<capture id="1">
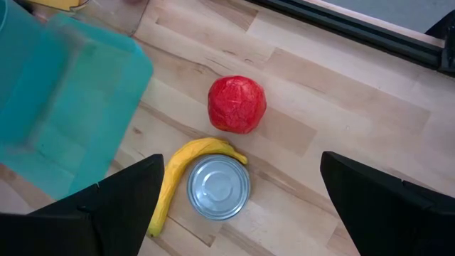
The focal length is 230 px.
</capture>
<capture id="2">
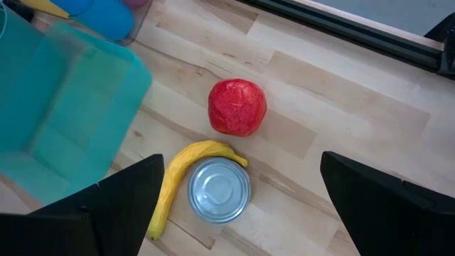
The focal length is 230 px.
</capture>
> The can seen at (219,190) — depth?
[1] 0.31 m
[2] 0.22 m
[1] 0.31 m
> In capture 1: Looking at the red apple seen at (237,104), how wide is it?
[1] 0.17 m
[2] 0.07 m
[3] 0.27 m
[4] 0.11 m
[2] 0.07 m
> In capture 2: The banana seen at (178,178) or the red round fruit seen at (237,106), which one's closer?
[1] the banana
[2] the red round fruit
[2] the red round fruit
